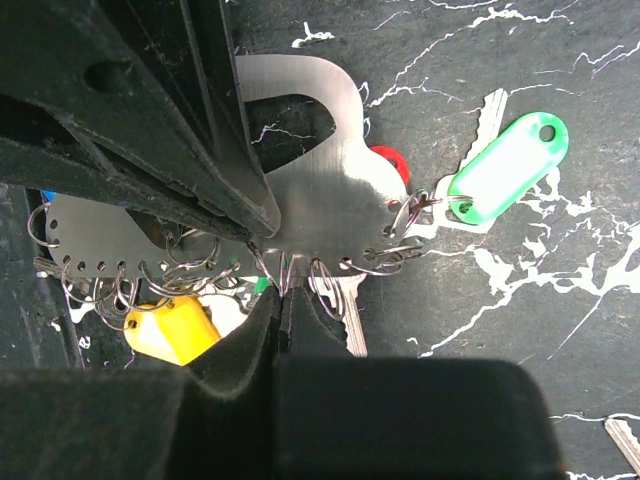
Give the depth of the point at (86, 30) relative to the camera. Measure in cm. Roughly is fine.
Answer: 6 centimeters
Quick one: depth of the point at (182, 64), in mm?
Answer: 94 millimeters
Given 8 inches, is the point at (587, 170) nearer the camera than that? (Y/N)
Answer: Y
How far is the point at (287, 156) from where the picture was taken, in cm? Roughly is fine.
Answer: 17 centimeters
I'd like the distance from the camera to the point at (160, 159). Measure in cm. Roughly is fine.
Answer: 10 centimeters
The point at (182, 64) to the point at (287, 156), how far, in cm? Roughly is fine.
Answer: 8 centimeters
